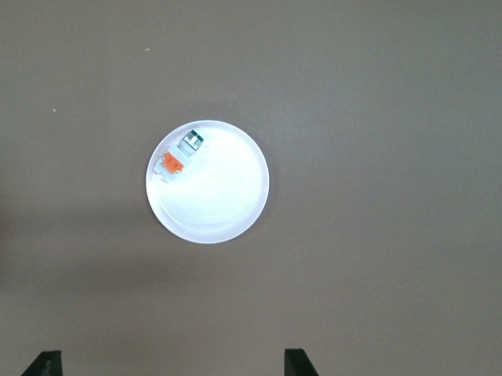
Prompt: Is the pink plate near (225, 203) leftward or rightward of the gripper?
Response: Right

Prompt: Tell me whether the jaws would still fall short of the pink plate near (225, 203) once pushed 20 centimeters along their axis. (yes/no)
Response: Yes

